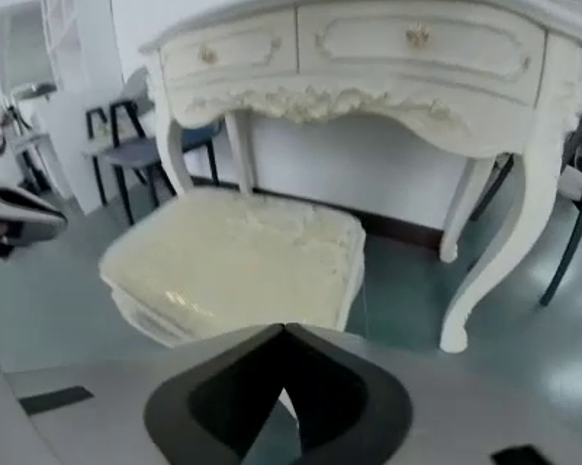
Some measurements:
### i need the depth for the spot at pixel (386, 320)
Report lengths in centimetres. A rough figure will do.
About 59 cm from the camera.

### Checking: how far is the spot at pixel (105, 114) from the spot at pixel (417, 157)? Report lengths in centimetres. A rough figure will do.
They're about 165 cm apart.

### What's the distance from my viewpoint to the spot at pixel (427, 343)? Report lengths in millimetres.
I'd say 527 mm.

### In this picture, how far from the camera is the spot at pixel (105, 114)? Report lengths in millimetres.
Estimated at 960 mm.

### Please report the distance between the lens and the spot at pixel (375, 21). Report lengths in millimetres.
I'd say 221 mm.

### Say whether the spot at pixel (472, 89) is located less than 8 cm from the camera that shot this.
no

